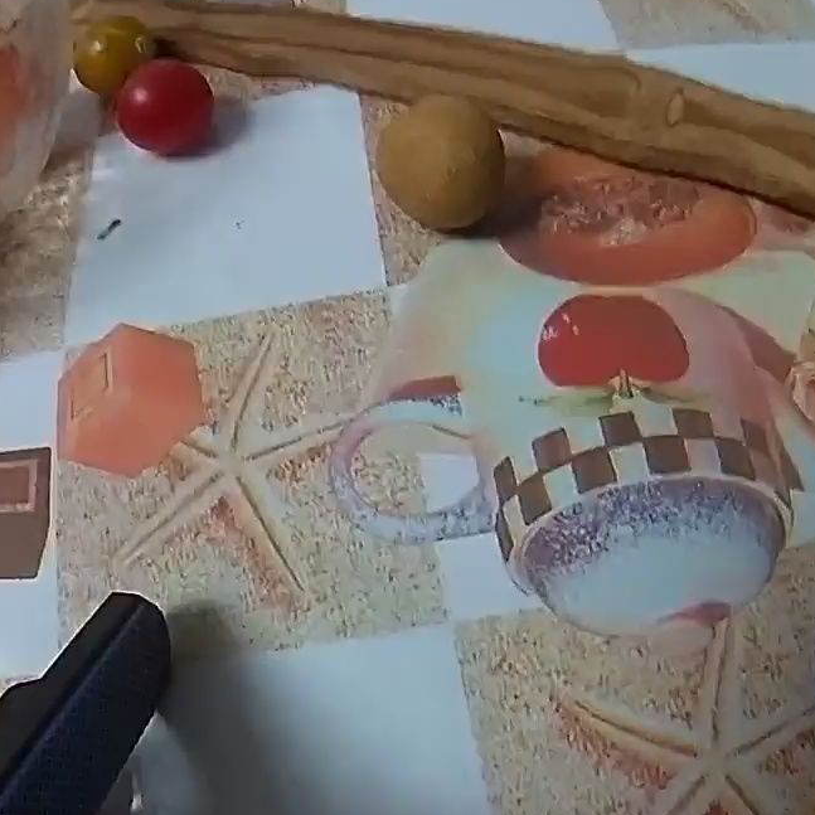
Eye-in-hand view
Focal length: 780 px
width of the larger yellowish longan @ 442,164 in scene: 0.025 metres
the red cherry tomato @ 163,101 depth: 0.151 metres
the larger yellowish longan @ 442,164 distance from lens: 0.133 metres
